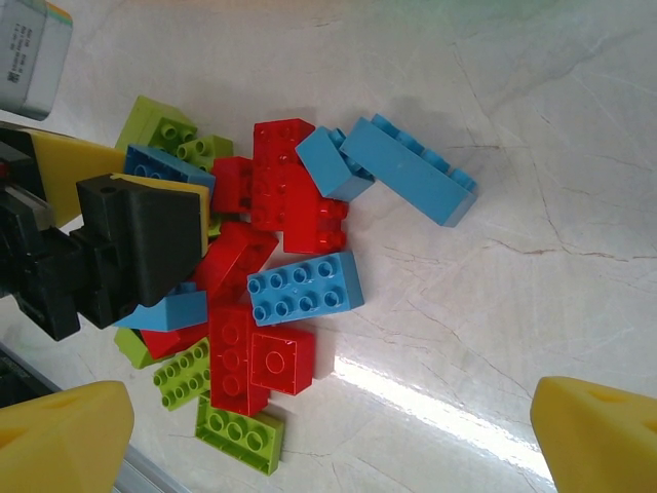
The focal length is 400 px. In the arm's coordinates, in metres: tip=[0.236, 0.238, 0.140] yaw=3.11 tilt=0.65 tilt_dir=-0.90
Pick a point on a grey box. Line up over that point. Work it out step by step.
Grey box: at (26, 57)
Going straight down, the gripper lands at: (441, 319)
Offset right in the picture: about -0.121 m
Offset up in the picture: about 0.108 m
Picture right, in the arm's axes = (cos(yaw), sin(yaw)) = (cos(3.11), sin(3.11)) = (-1.000, 0.032)
Picture up, in the arm's axes = (-sin(yaw), cos(yaw)) = (-0.032, -1.000)
Move = offset right * picture right + offset up * picture up = -0.121 * (-1.000, 0.032) + 0.108 * (-0.032, -1.000) = (0.118, -0.112) m
Target = tip + move = (0.236, 0.238) + (0.118, -0.112) = (0.354, 0.126) m
Length of the move = sqrt(0.118^2 + (-0.112)^2) = 0.163 m
Lined up before the move (within 0.02 m)? 0.163 >= 0.02, so no
